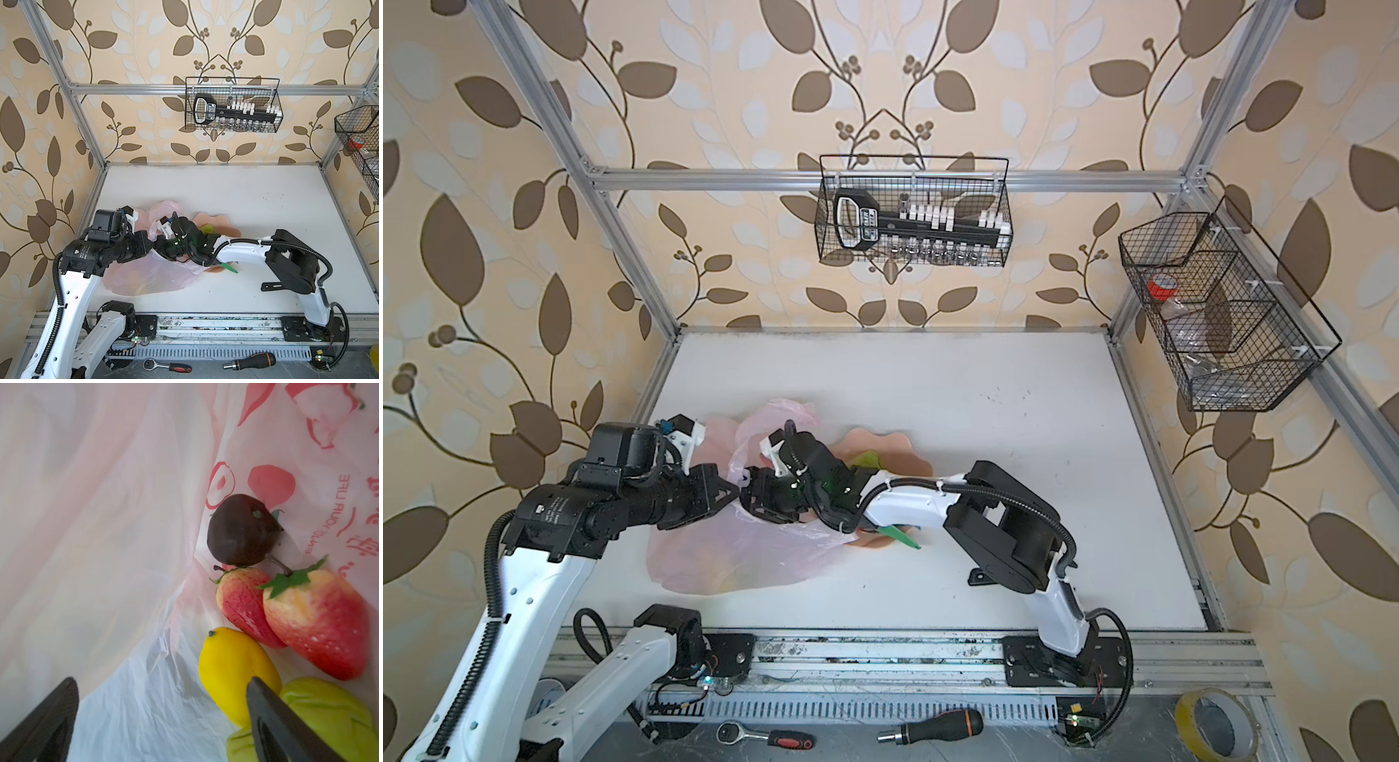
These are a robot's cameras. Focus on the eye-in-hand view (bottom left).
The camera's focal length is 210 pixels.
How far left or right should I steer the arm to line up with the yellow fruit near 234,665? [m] 0.061 m right
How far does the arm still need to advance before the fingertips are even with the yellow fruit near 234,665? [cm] 6.0 cm
